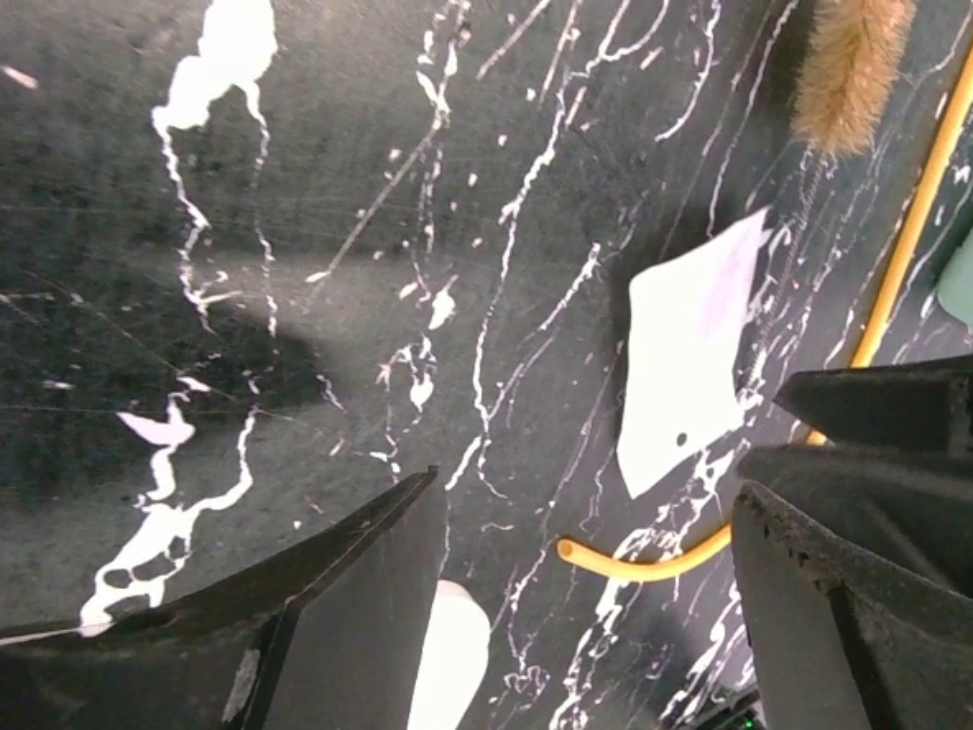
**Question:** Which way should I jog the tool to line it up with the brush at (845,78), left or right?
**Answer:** Pretty sure it's right.

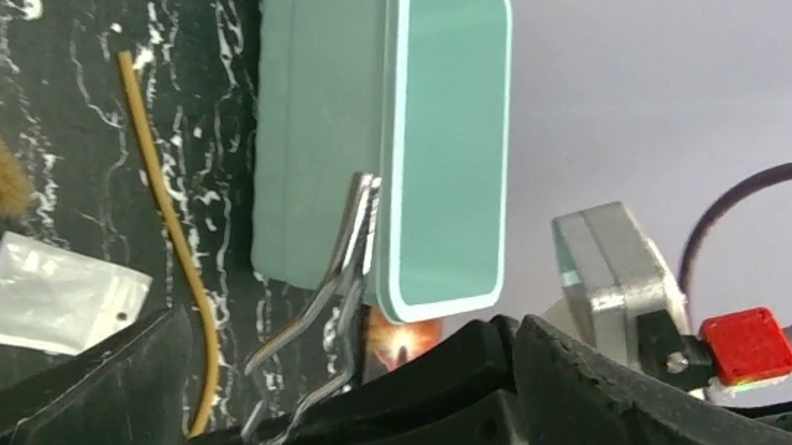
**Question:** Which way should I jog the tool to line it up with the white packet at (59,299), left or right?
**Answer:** Pretty sure it's left.

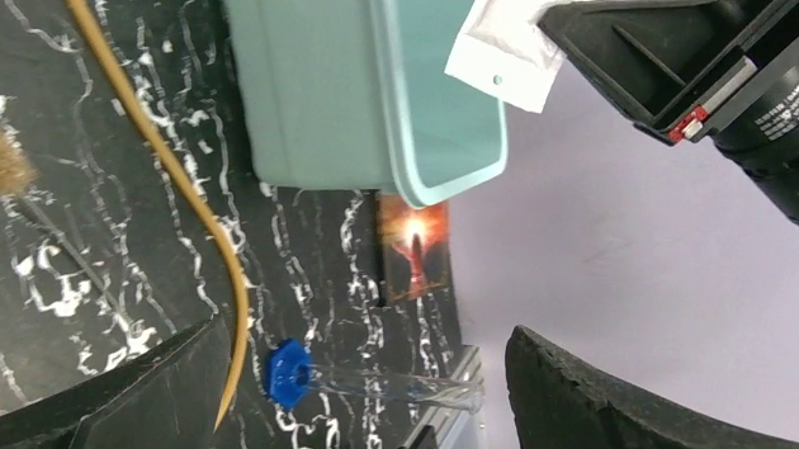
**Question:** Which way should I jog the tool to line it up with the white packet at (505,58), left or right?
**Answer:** Pretty sure it's right.

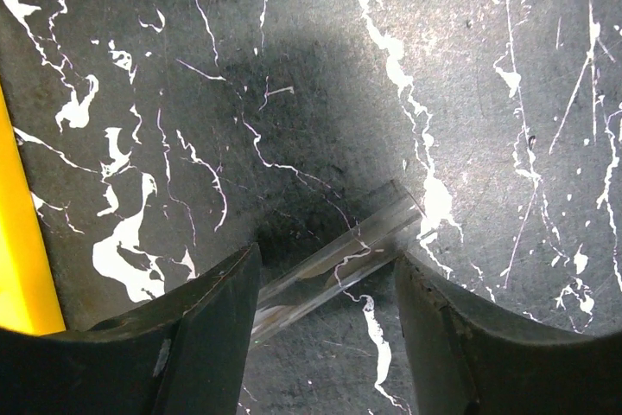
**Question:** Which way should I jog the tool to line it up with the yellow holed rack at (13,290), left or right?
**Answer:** Pretty sure it's left.

